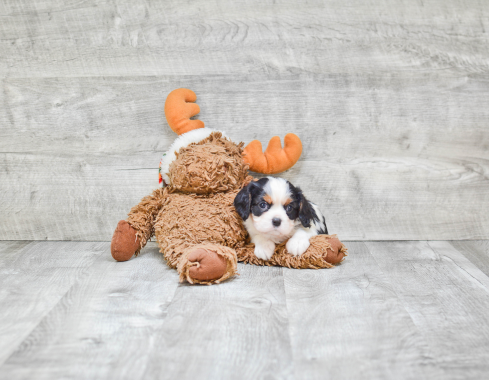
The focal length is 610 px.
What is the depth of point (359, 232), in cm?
126.1
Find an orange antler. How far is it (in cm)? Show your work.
Pixel: (273, 154)
Edges: (244, 161), (302, 148)
Size in the image = √((302 − 244)² + (161 − 148)²) = 59 px
True size ≈ 11.4 cm
Distance from the camera = focal length × true size ÷ size in the image = 610 × 11.4 ÷ 59 = 117.9 cm
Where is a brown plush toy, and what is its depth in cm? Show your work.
Pixel: (210, 202)
Edges: (160, 172), (332, 266)
Size in the image = √((332 − 160)² + (266 − 172)²) = 196 px
True size ≈ 35.2 cm
Distance from the camera = focal length × true size ÷ size in the image = 610 × 35.2 ÷ 196 = 109.6 cm
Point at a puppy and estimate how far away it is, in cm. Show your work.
Pixel: (278, 216)
Edges: (239, 192), (327, 233)
Size in the image = √((327 − 239)² + (233 − 192)²) = 97 px
True size ≈ 16.7 cm
Distance from the camera = focal length × true size ÷ size in the image = 610 × 16.7 ÷ 97 = 105.0 cm
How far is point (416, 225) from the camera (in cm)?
125.8
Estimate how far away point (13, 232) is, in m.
1.264
